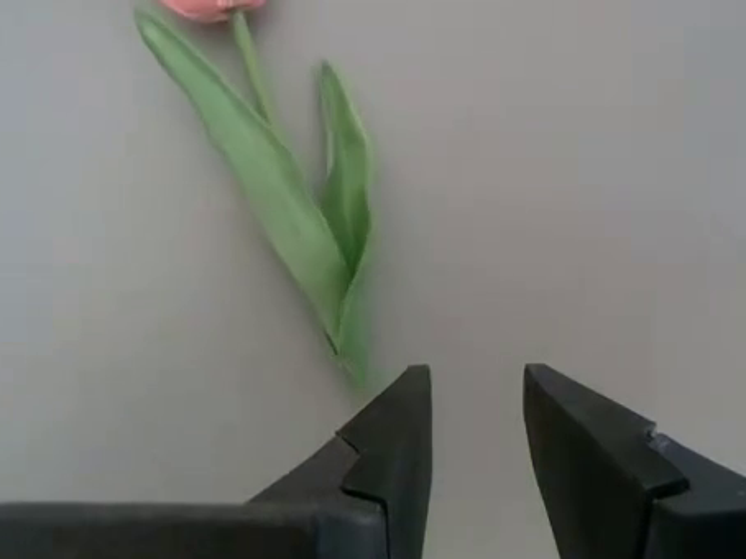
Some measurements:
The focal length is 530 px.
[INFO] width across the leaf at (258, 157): 1.6 centimeters
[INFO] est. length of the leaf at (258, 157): 8.6 centimeters
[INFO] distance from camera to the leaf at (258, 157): 15.3 centimeters
